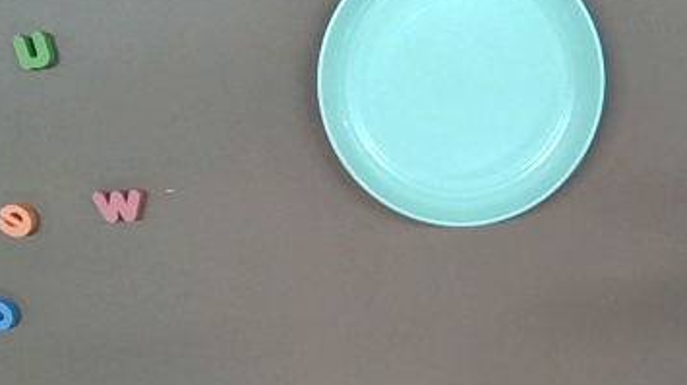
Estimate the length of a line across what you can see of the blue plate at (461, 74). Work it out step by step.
True span ≈ 19.8 cm
Edge pixels: (318, 81), (602, 81)
Apparent span = 602 − 318 = 284 px
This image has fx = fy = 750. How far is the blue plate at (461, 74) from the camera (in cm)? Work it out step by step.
Distance = focal length × true span / apparent span = 750 × 19.8 / 284 = 52.3 cm
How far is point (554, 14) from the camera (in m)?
0.518
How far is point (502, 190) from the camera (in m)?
0.555
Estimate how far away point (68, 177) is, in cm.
56.4
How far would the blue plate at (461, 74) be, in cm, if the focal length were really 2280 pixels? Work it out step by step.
Distance = focal length × true span / apparent span = 2280 × 19.8 / 284 = 159.0 cm
